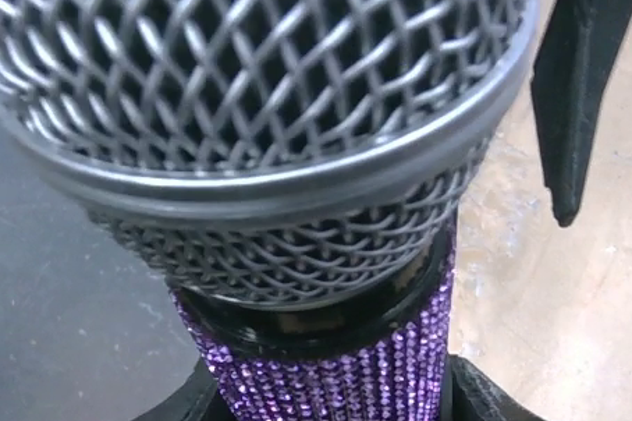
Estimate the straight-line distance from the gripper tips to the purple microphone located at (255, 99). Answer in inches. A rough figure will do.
4
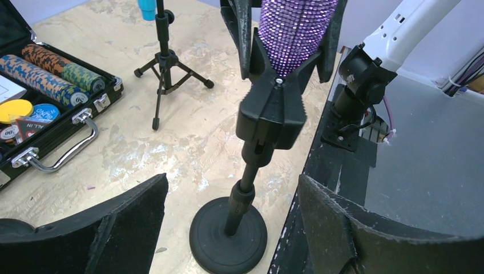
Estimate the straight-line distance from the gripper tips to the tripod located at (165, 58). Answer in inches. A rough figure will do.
14
